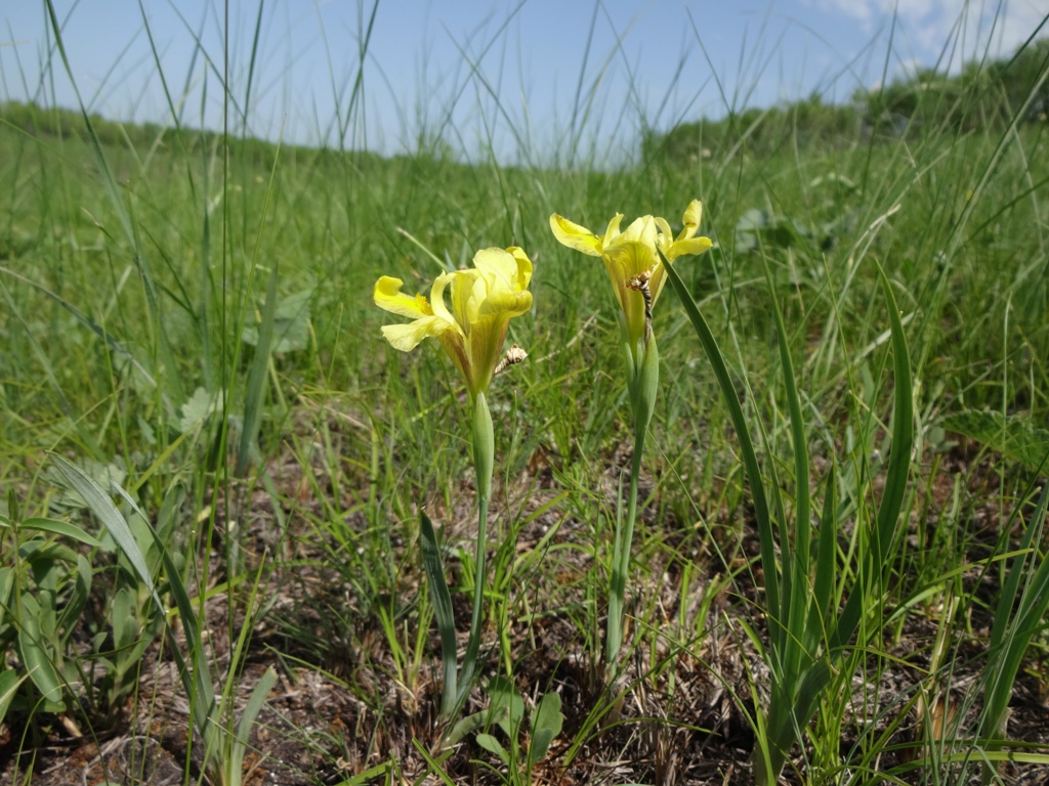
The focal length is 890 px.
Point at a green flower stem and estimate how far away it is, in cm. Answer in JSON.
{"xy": [626, 530], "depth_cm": 28.1}
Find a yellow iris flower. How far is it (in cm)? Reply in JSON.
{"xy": [636, 258], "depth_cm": 26.9}
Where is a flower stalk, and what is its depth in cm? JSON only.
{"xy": [641, 351], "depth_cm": 27.5}
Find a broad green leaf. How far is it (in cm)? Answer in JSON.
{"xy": [439, 611], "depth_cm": 28.1}
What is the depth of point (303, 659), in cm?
34.7
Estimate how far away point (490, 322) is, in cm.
26.1
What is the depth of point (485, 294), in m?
0.254
